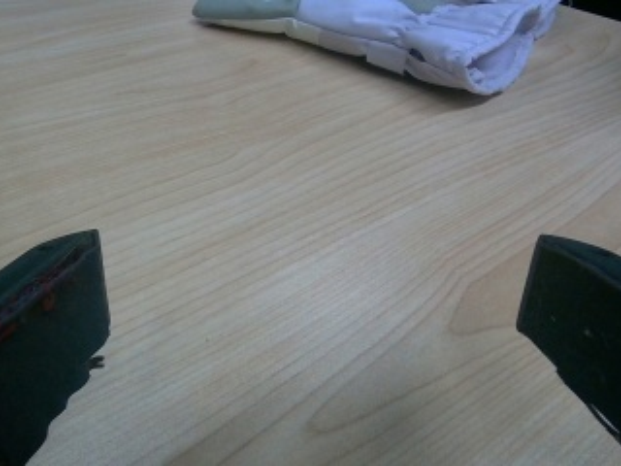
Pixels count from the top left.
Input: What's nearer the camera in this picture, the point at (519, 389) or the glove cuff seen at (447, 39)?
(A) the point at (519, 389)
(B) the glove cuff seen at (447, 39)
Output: A
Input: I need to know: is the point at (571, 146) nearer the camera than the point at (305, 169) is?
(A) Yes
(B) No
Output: B
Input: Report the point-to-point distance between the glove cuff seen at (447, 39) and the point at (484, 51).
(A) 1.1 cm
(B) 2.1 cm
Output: B
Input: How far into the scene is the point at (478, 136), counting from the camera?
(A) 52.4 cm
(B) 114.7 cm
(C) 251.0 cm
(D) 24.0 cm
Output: D
